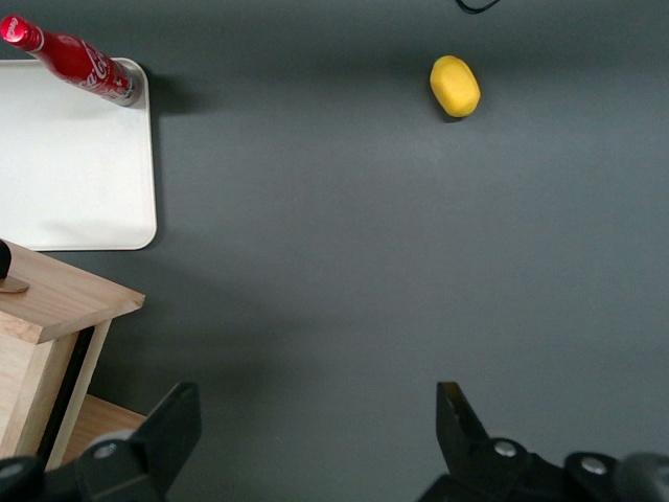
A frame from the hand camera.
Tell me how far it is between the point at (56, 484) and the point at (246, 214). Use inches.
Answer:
20.4
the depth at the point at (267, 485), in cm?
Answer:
63.9
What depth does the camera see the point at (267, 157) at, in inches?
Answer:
23.0
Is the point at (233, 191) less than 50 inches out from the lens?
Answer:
Yep.
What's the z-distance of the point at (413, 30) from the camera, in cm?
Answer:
56.6
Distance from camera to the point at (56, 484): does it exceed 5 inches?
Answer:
Nope.
